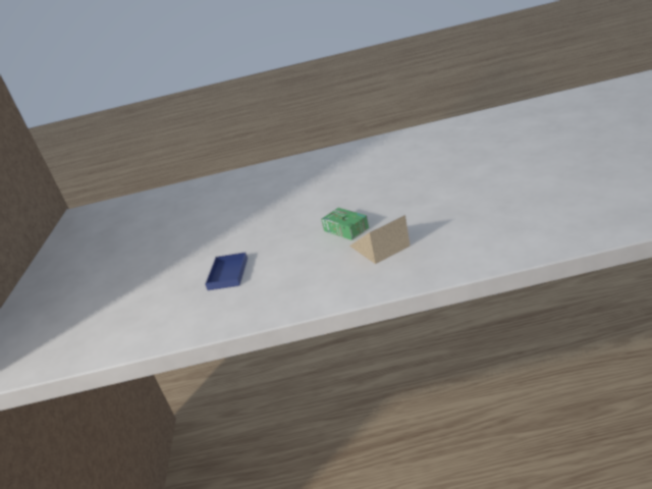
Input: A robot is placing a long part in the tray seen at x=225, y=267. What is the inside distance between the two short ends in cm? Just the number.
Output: 7.2
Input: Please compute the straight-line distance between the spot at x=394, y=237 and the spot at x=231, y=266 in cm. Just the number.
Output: 26.3
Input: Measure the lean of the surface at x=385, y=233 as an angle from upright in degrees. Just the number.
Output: 0
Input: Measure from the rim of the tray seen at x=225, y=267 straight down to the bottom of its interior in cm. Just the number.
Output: 1.1
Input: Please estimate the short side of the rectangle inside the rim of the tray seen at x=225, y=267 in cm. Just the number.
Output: 4.8
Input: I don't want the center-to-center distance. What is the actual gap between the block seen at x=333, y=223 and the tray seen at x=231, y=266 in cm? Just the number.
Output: 13.1
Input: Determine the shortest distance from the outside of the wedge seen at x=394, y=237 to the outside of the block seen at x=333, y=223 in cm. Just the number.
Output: 1.0
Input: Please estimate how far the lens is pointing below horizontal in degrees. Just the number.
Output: 31
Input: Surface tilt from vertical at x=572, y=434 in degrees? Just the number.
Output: 90
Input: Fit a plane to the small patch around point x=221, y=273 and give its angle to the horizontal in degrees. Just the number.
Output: 0
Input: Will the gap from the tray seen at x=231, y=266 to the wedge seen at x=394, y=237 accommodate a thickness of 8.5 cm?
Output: Yep
